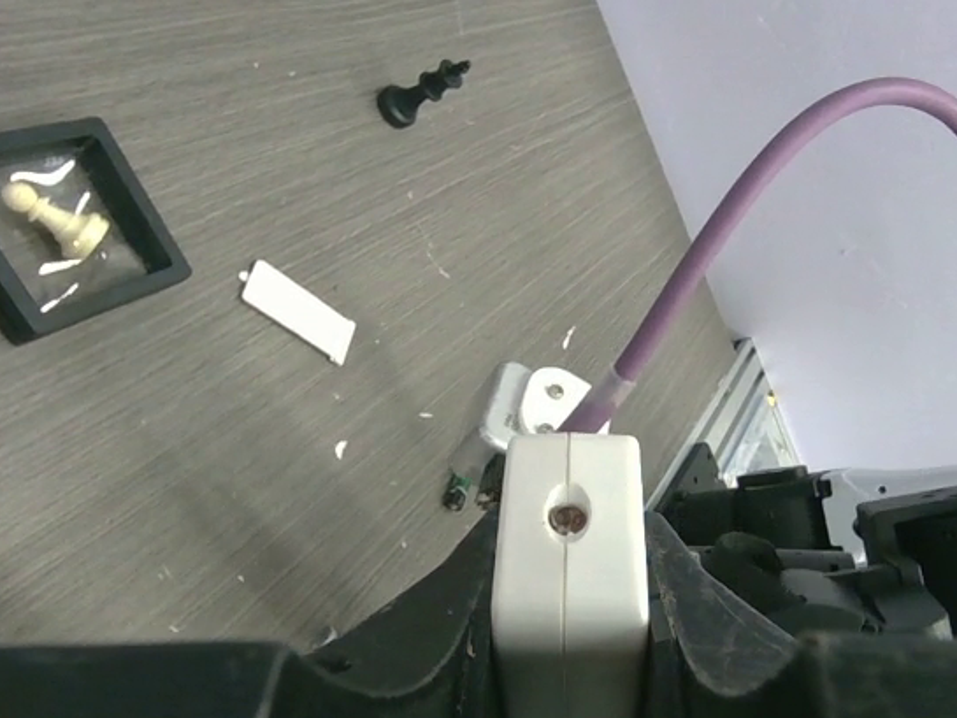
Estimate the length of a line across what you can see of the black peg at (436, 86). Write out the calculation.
Real size ≈ 5.9 cm
Opposite edges: (381, 114), (468, 71)
Apparent size = √((468 - 381)² + (114 - 71)²) = 97 px
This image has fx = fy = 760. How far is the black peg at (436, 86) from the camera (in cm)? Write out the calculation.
Distance = focal length · real size / apparent size = 760 · 5.9 / 97 = 46.2 cm
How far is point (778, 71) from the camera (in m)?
0.71
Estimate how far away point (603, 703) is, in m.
0.10
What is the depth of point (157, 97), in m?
0.34
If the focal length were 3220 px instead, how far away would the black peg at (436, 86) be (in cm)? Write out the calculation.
Distance = focal length · real size / apparent size = 3220 · 5.9 / 97 = 195.9 cm
